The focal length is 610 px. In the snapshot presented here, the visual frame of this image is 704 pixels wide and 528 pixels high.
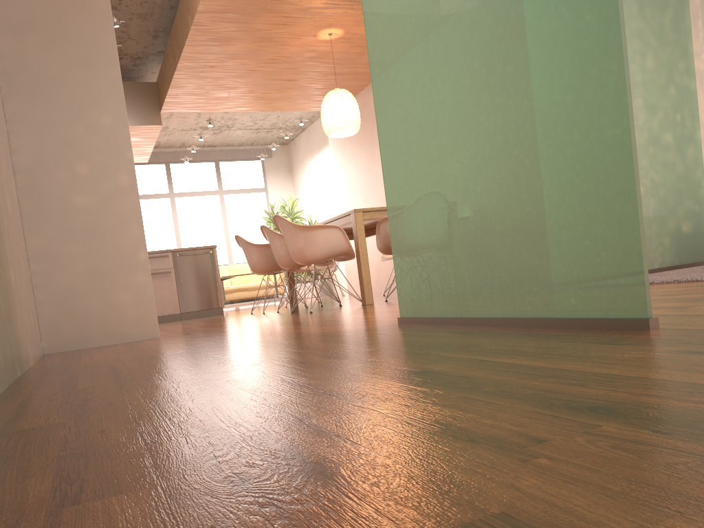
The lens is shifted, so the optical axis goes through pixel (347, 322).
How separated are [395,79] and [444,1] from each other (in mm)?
413

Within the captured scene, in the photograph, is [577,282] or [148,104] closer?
[577,282]

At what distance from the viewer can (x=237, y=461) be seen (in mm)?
783

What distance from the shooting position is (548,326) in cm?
184

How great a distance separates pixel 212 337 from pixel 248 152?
10398mm

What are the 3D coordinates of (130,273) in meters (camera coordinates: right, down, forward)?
(-1.45, -0.33, 4.05)

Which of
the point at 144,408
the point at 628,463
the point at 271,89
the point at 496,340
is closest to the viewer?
the point at 628,463

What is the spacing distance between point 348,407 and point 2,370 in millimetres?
1545

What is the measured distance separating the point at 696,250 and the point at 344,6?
3788mm

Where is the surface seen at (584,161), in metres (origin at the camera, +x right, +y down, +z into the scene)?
(0.64, -0.43, 1.63)

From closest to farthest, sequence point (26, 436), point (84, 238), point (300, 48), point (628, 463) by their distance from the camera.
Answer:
point (628, 463) < point (26, 436) < point (84, 238) < point (300, 48)

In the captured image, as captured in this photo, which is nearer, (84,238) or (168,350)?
(168,350)

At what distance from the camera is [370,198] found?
857 cm

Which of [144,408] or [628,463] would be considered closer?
[628,463]

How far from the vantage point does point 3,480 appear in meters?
0.84

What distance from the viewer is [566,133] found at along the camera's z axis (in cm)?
167

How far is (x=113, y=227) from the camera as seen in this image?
13.1ft

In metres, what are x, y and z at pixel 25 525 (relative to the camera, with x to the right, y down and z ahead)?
(-0.34, 0.21, 0.64)

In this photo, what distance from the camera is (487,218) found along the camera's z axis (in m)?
2.05

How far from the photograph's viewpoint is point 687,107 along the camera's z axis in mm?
4558

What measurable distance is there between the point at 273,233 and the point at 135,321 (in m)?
2.01

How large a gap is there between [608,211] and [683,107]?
12.2 ft

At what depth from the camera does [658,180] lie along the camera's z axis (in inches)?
175
